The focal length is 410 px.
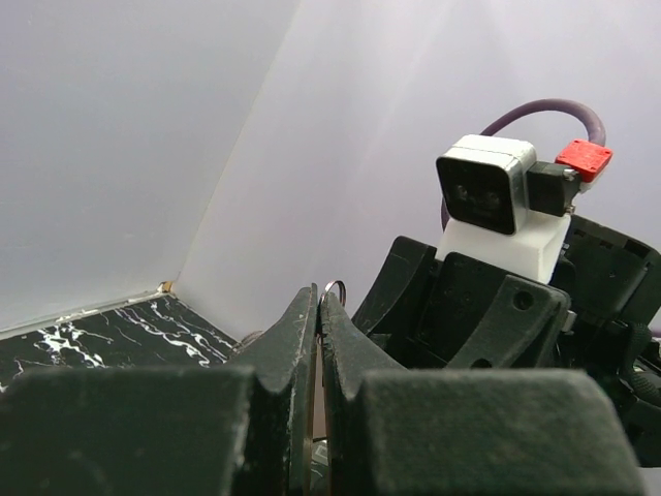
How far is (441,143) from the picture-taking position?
63.6cm

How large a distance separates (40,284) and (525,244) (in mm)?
595

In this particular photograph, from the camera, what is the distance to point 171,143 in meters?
0.63

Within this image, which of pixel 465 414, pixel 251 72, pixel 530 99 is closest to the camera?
pixel 465 414

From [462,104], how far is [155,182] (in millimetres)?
495

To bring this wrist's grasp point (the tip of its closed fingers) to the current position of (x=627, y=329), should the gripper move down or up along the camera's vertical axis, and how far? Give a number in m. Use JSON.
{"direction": "down", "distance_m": 0.025}

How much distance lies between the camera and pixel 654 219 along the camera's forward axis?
54.7 centimetres

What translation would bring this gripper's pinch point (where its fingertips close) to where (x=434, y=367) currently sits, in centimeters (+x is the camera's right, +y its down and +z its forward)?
(5.5, 3.7, 4.5)

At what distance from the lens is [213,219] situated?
0.79 m

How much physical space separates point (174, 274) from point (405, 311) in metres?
0.71

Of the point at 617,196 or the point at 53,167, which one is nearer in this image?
the point at 53,167

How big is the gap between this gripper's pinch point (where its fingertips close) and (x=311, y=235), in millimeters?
576

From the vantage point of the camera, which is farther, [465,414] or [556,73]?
[556,73]

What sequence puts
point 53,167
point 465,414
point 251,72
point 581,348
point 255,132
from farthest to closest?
point 255,132
point 251,72
point 53,167
point 581,348
point 465,414

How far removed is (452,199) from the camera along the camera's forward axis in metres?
0.20

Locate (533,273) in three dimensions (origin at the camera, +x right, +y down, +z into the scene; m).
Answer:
(0.095, 0.010, 0.182)

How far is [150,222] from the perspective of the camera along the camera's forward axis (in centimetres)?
67.9

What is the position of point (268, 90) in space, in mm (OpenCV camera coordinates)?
(-100, -291, 734)

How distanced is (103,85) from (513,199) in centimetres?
49.5

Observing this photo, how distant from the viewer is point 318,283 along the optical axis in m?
0.72

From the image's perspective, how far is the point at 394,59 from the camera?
650 mm

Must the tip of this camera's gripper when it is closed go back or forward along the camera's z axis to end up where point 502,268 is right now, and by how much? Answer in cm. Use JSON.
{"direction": "forward", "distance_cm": 4.0}

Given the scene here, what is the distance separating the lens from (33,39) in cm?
39.5

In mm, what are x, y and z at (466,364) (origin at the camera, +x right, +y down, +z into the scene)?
(58, 46, 163)

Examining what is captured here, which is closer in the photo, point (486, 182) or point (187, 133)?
point (486, 182)

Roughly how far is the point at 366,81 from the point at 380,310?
1.859 feet

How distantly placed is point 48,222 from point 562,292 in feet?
1.86
